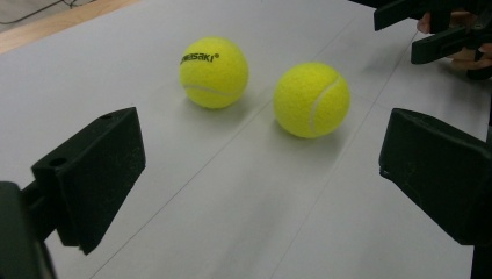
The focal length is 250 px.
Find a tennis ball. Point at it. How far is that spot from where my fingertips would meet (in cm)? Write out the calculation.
Where the fingertips would meet: at (256, 128), depth ≈ 10.8 cm
Tennis ball: at (214, 72), depth ≈ 21.4 cm
Ahead = object depth - fingertip depth = 21.4 - 10.8 = 10.6 cm
Right of the fingertips ≈ -3.2 cm
Down from the fingertips ≈ -5.2 cm
Total distance = √(ahead² + right² + down²) = √(10.6² + (-3.2)² + (-5.2)²) = 12.2 cm
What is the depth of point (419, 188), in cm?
7.6
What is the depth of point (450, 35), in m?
0.225
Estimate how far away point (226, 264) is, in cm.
16.6
